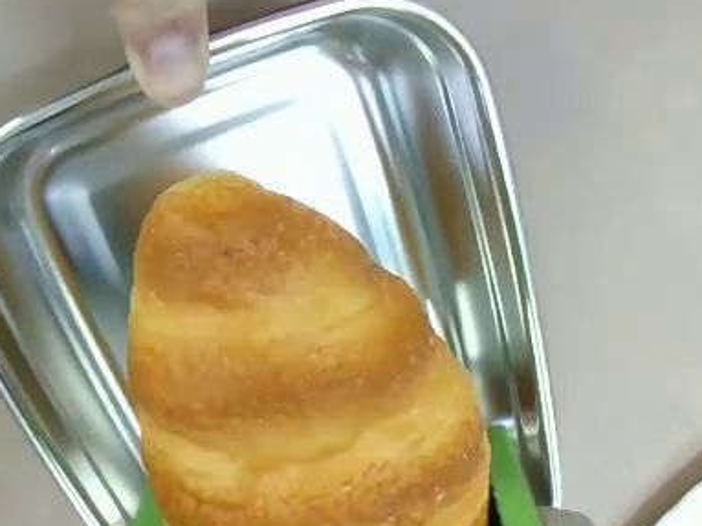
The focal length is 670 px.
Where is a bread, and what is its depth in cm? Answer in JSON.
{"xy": [305, 431], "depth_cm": 9.1}
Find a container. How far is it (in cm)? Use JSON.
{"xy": [470, 193], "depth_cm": 15.7}
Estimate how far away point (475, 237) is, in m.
0.17
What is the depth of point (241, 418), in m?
0.09
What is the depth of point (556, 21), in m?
0.19
